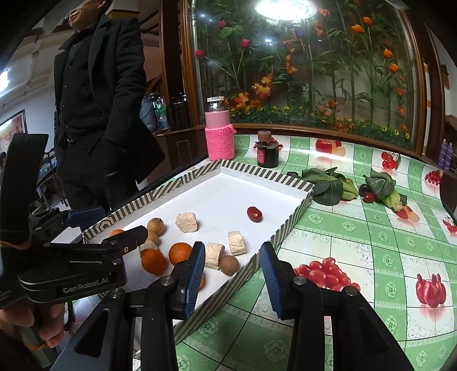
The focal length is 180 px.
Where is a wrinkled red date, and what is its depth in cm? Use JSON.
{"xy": [254, 214], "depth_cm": 25.6}
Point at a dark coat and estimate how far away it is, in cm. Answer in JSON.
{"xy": [121, 112], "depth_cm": 43.0}
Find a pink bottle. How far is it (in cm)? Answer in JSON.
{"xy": [219, 131], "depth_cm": 44.0}
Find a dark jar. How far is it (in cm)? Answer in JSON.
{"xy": [267, 146], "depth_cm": 41.7}
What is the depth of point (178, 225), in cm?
24.8
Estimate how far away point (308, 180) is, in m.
0.308
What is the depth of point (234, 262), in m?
0.181
